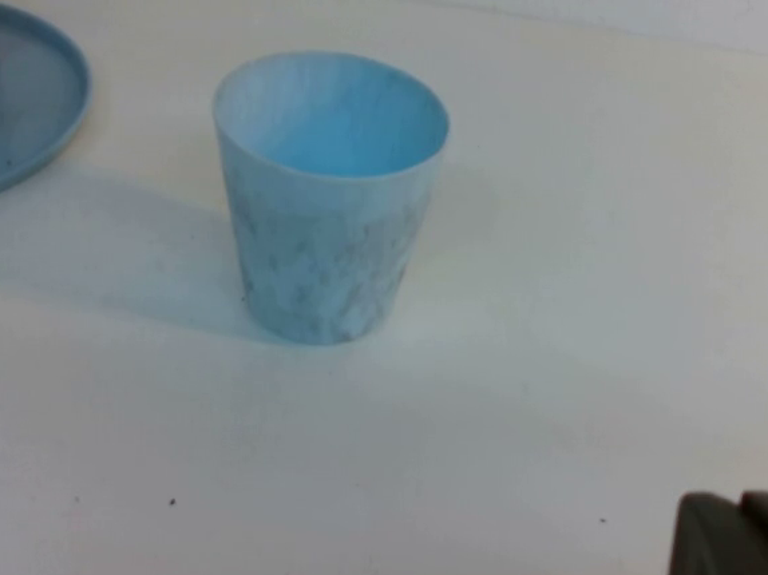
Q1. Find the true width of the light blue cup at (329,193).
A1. 6.6 cm

